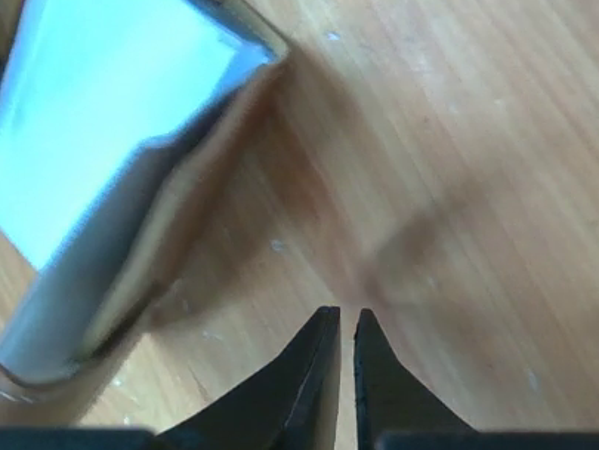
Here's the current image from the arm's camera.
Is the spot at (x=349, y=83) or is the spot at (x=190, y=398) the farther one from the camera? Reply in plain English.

Comparing the spot at (x=190, y=398) and the spot at (x=349, y=83), the more distant object is the spot at (x=190, y=398).

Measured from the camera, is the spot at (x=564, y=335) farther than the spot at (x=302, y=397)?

Yes.

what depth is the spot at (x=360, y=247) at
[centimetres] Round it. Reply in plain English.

From where the picture was taken, the spot at (x=360, y=247) is about 16cm away.

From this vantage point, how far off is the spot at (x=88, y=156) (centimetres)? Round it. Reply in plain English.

Seen from the camera, the spot at (x=88, y=156) lies at a depth of 18cm.

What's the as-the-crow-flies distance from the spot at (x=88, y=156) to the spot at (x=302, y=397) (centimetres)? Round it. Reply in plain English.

The distance of the spot at (x=88, y=156) from the spot at (x=302, y=397) is about 11cm.

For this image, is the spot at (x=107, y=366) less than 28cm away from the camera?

Yes.

